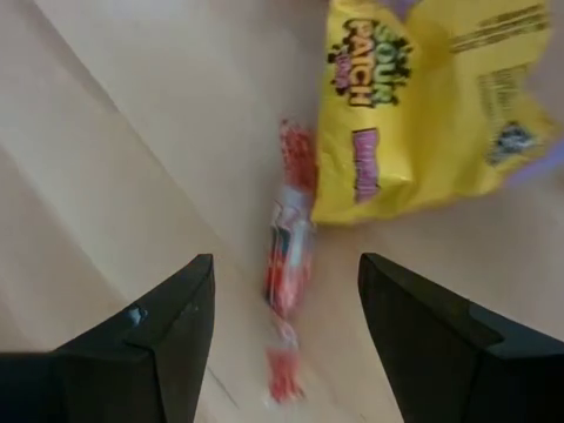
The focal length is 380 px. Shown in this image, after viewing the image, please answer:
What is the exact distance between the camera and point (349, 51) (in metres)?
0.10

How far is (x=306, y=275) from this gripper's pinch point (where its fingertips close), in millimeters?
22

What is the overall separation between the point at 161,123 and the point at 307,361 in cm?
9.8

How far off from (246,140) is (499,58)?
0.07 m

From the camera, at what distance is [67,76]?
13.6cm

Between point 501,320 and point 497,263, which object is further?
point 497,263

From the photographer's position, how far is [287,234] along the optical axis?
0.12 meters

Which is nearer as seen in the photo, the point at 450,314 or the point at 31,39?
the point at 450,314

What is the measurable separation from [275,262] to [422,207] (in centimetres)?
5.0

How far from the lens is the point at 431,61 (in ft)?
0.32

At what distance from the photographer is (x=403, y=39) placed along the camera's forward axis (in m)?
0.10

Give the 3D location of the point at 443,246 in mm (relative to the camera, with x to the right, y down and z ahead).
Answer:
(52, 11, 125)

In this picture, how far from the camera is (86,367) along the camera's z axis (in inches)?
1.54

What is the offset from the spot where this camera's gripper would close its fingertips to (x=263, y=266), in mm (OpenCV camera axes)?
(-11, 1, 23)

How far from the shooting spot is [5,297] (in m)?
0.15

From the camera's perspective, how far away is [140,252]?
0.14 m

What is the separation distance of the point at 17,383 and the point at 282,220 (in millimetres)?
94

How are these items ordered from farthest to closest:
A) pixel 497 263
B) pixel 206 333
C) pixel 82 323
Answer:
1. pixel 82 323
2. pixel 497 263
3. pixel 206 333

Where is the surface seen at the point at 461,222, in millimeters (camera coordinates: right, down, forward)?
(56, 3, 123)

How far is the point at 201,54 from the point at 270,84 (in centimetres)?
2.6

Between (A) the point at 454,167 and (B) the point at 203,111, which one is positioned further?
(B) the point at 203,111

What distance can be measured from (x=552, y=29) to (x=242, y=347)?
140 mm

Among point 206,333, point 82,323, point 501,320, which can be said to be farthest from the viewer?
point 82,323

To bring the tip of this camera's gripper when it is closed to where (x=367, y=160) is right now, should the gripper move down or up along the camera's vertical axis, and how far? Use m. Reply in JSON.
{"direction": "up", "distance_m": 0.031}

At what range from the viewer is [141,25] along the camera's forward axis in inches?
5.13

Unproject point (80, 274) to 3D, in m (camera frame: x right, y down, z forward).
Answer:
(-0.077, 0.024, 0.142)

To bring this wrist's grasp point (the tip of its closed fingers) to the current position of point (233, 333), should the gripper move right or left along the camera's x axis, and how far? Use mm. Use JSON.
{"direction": "left", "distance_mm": 22}
